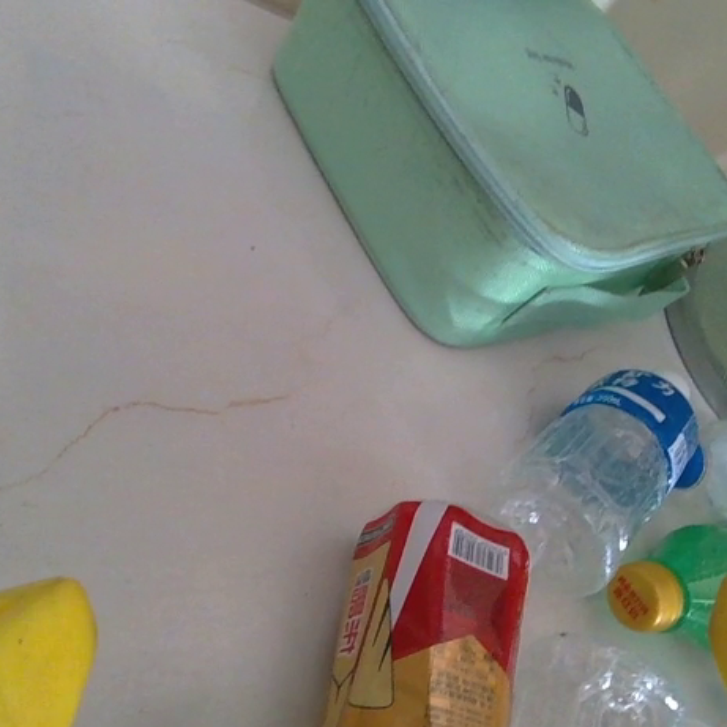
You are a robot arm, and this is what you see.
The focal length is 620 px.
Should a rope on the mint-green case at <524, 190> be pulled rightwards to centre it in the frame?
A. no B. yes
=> A
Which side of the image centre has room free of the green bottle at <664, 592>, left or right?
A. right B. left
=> B
